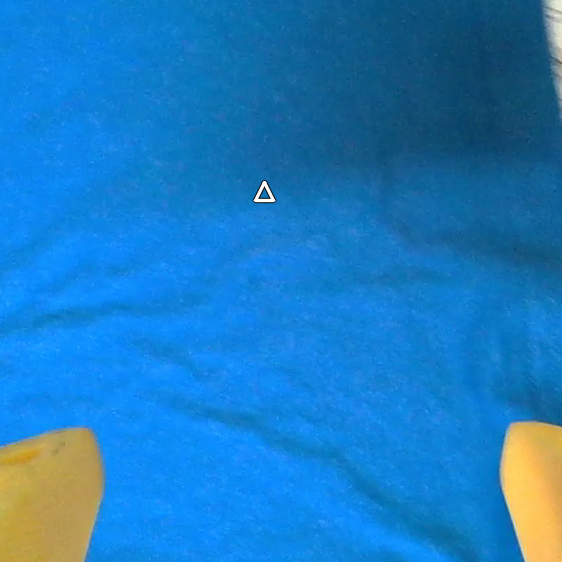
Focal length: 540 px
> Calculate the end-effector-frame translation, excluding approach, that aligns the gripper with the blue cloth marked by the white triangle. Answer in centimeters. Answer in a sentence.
Move the gripper 1.0 cm left and 1.4 cm up.
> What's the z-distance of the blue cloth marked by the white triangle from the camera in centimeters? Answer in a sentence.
The camera is 17.5 cm from the blue cloth marked by the white triangle.
